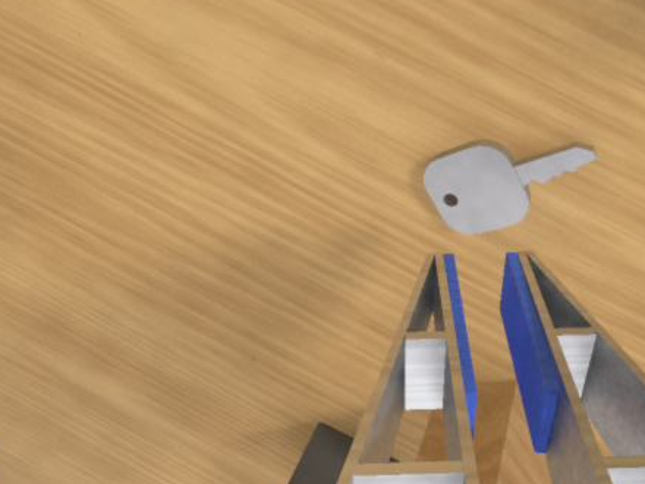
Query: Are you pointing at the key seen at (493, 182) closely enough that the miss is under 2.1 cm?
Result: yes
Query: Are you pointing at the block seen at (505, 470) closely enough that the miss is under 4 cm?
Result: no
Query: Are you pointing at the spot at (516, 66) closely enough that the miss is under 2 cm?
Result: no
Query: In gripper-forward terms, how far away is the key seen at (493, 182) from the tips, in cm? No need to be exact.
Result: Around 3 cm forward.
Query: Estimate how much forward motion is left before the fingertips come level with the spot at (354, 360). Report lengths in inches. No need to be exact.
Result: 2 in more.
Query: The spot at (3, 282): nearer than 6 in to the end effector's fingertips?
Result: no
